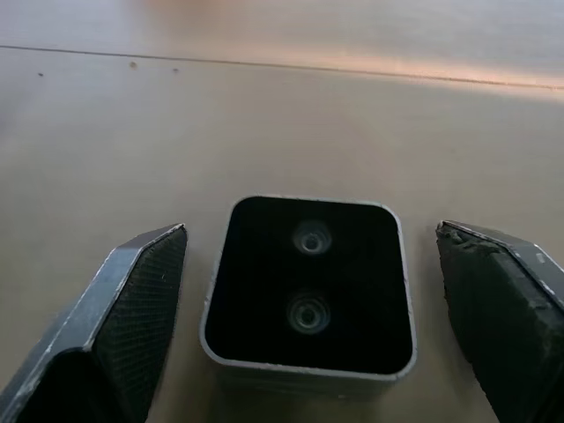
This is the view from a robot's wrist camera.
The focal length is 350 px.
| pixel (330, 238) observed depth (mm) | 95 |
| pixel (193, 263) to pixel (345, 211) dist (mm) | 47 |
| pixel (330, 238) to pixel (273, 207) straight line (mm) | 18 |
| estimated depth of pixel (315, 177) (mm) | 124 |
